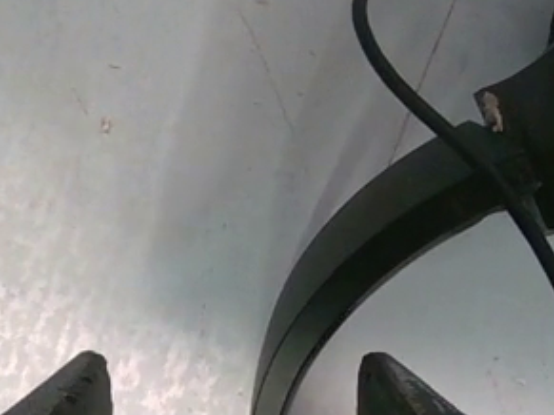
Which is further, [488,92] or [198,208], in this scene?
[198,208]

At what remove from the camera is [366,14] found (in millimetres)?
156

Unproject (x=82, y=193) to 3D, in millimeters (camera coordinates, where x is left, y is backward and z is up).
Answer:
(39, -161, 3)

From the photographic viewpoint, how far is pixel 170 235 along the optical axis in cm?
16.5

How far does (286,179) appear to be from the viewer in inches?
6.44

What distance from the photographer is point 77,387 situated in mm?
120

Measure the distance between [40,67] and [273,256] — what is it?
0.06 metres

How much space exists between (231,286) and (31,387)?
0.05 meters

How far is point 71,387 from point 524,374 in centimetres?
10.2

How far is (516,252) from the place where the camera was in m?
0.17

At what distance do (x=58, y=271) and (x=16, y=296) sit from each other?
0.034 ft

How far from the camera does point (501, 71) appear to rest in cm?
16.1

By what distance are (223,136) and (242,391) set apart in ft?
0.18

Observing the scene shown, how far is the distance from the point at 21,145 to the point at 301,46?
0.187 ft

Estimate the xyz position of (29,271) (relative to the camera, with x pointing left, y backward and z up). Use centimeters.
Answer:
(5.1, -16.5, -1.3)

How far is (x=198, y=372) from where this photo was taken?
0.17 metres

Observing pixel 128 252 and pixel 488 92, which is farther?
pixel 128 252

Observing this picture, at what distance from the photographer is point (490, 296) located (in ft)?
0.56

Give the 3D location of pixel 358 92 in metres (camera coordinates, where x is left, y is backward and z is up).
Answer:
(-0.015, -0.160, 0.022)

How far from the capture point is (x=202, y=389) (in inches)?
6.83
